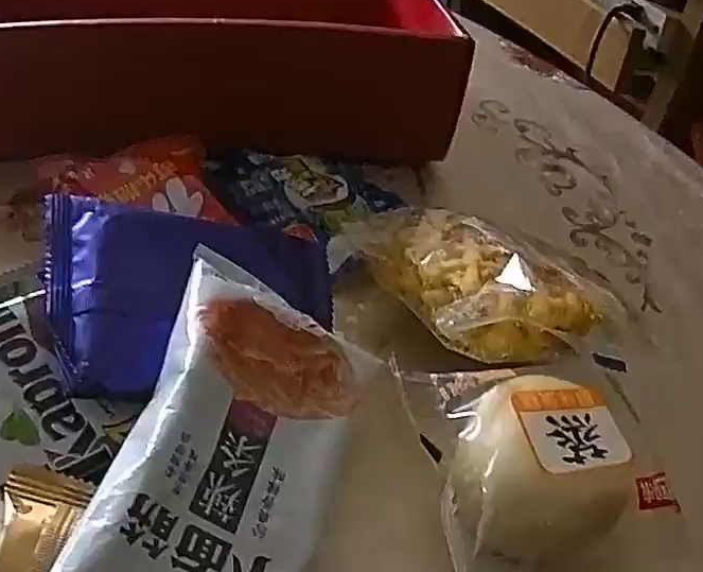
Is the blue pack located at 152,306 further away from the camera than the empty red box located at 152,99? Write 1 for yes and 0 for no. -> 0
From this vantage point, how far off is the spot at 611,109? -> 500 millimeters.
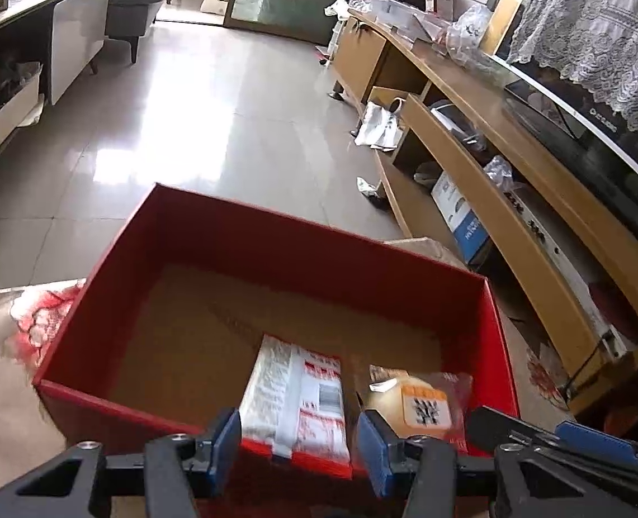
Is the spot at 579,118 further away from the camera than the red box located at 286,234? Write 1 for yes and 0 for no. -> 1
From this vantage point, how far off is the spot at 603,380? -> 413 millimeters.
